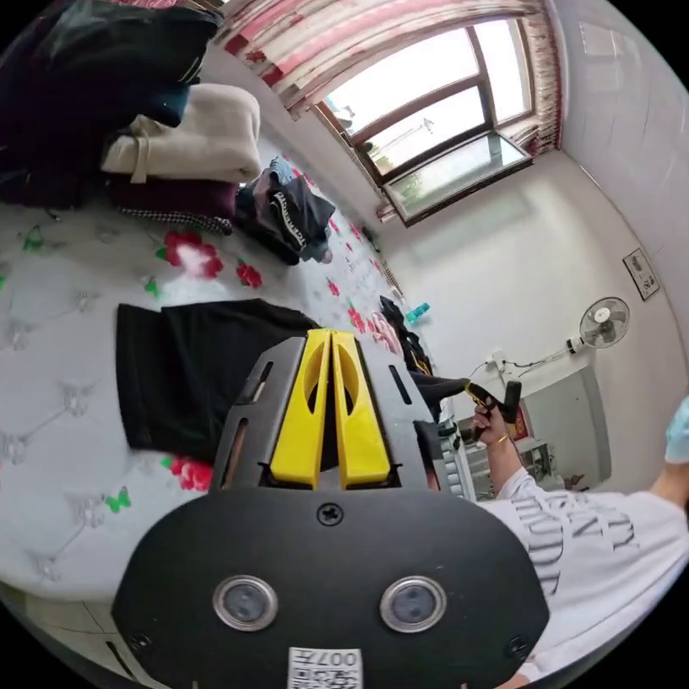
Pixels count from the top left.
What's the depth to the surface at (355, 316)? Around 103 cm
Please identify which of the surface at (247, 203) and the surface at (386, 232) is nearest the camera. The surface at (247, 203)
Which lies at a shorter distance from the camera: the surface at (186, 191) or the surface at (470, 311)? The surface at (186, 191)
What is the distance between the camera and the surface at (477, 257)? Around 184 cm
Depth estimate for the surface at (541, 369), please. Around 154 cm
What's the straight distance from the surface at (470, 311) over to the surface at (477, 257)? Around 50 cm
